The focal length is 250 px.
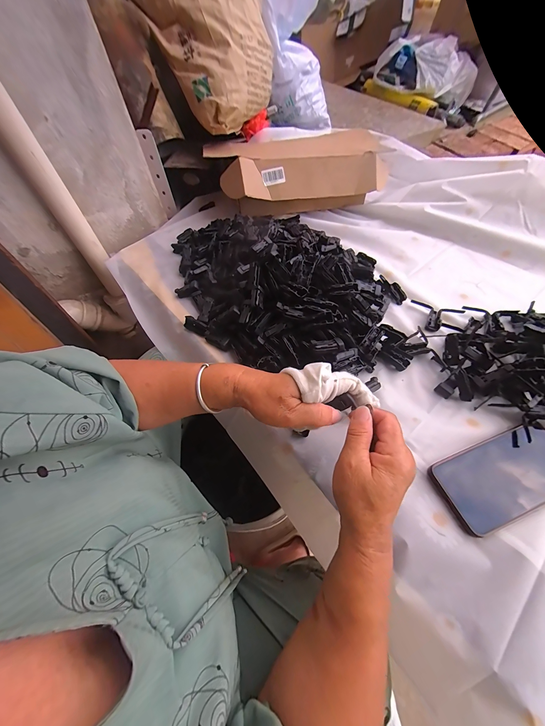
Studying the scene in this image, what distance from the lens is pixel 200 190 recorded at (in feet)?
2.331

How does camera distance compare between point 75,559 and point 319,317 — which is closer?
point 75,559

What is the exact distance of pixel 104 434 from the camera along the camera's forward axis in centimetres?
20.8

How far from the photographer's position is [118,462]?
248 mm

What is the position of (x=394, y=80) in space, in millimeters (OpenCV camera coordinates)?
(567, -1316, 1182)

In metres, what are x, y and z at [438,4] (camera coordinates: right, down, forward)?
(0.809, -1.742, 1.234)

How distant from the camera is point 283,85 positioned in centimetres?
79.4

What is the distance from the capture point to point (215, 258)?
50.1 centimetres

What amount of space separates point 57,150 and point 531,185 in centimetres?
93.6

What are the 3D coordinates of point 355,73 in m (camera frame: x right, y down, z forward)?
(0.437, -1.519, 1.332)

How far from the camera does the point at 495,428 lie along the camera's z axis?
33.1 cm

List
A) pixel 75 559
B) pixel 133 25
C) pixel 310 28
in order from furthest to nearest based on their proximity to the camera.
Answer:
pixel 310 28, pixel 133 25, pixel 75 559

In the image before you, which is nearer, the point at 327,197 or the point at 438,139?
the point at 327,197

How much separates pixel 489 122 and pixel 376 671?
1.962m

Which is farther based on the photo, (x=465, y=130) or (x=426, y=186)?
(x=465, y=130)

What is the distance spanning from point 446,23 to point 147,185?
1.797 metres

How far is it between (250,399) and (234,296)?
0.237 metres

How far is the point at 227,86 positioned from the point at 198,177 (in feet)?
0.634

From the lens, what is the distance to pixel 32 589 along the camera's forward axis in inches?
5.65

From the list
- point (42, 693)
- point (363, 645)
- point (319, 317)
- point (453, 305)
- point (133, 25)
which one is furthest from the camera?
point (133, 25)

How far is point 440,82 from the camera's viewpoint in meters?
1.089

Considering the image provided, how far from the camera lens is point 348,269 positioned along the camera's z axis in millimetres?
437

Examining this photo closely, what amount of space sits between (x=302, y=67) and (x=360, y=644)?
51.33 inches
